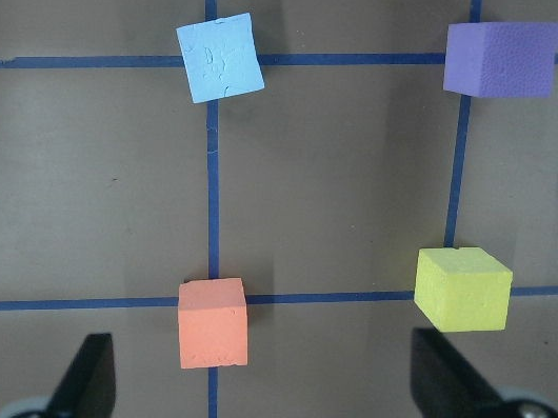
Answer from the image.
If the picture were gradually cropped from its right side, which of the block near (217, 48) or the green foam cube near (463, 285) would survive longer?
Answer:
The block.
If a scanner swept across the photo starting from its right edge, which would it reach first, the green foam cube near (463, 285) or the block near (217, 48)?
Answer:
The green foam cube.
